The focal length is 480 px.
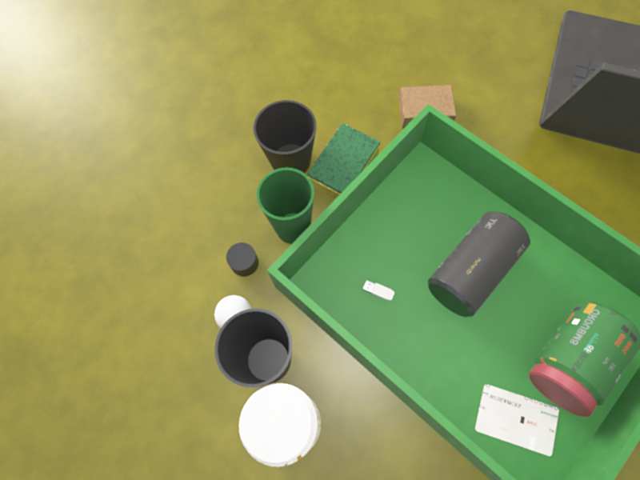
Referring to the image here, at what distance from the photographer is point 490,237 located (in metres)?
0.56

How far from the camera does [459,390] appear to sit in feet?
1.86

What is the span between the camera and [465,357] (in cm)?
58.1

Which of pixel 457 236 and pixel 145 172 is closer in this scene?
pixel 457 236

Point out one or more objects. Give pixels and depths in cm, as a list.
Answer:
- jar (586,358): 50.4 cm
- cap (242,259): 60.8 cm
- sponge (342,161): 64.8 cm
- card (518,419): 55.4 cm

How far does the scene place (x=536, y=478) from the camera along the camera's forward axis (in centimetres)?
53.3

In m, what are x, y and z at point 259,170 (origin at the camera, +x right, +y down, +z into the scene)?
(-0.086, -0.098, 0.684)

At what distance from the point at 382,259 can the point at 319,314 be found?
0.451 feet

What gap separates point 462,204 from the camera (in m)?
0.65

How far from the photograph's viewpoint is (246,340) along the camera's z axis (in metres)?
0.56

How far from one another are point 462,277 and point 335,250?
0.17 metres

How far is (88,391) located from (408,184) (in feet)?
1.59

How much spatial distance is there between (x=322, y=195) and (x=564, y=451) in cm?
42.2

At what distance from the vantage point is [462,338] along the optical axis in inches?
23.20

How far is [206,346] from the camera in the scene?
0.60 meters

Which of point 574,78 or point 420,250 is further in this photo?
point 574,78

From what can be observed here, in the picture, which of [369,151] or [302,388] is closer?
[302,388]

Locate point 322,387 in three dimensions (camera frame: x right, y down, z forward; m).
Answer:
(0.002, 0.176, 0.577)
